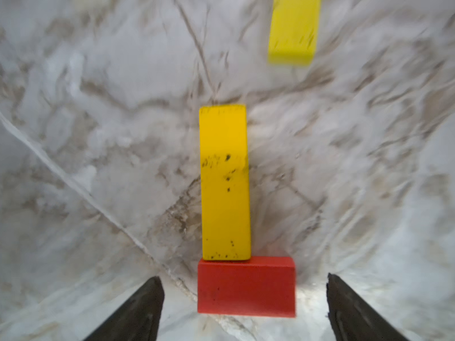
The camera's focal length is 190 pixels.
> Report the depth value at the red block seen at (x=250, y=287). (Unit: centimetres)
Approximately 11.8cm.
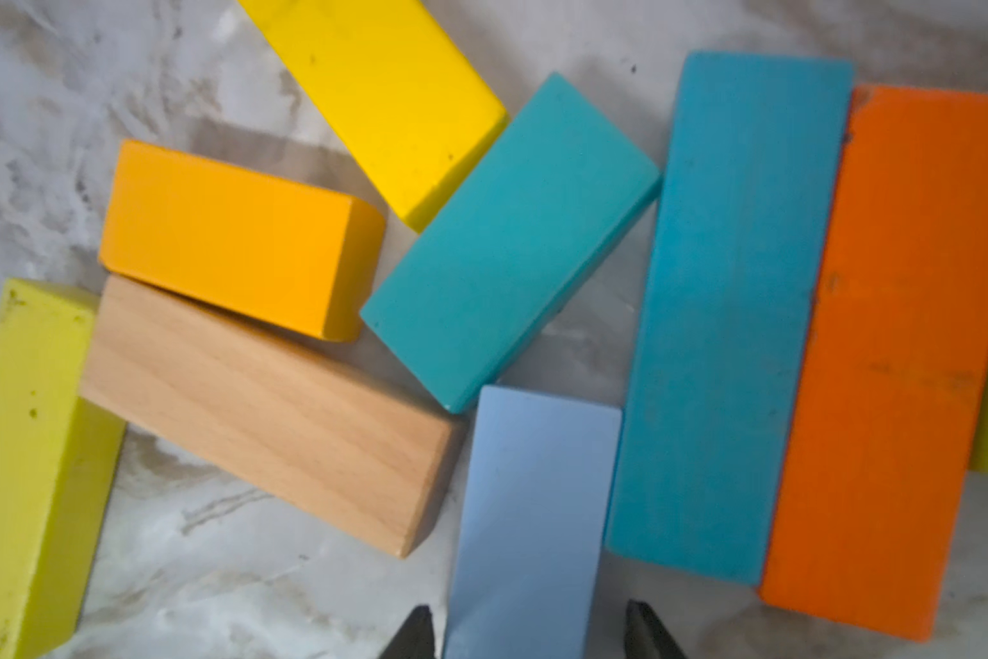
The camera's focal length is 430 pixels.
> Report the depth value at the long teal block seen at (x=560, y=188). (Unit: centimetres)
Approximately 8.2cm.
